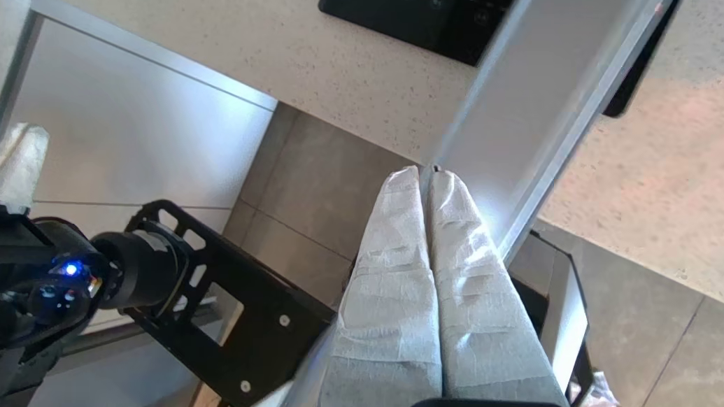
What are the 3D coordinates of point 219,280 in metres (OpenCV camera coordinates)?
(-0.162, 0.088, 0.515)

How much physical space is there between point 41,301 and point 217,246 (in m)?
0.18

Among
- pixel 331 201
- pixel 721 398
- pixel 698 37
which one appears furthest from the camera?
pixel 331 201

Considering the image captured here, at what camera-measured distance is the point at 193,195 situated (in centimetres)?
121.3

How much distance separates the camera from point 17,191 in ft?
1.17

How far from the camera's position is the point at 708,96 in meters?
0.33

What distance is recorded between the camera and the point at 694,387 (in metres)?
0.97

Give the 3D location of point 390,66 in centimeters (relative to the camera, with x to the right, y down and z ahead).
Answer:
(2.8, -13.0, 42.5)

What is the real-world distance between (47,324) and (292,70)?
0.32 meters

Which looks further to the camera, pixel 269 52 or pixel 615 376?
pixel 615 376

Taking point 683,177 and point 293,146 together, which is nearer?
point 683,177

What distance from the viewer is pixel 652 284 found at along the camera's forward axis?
101.3cm

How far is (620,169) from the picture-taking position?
35.2 cm

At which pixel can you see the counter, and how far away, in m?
[361, 68], 0.437 m

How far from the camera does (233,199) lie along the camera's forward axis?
4.473 feet

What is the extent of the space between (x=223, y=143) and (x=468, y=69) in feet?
3.08

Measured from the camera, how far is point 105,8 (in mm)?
574

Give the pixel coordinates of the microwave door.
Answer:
(557,68)

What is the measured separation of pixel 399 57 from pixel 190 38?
0.840ft
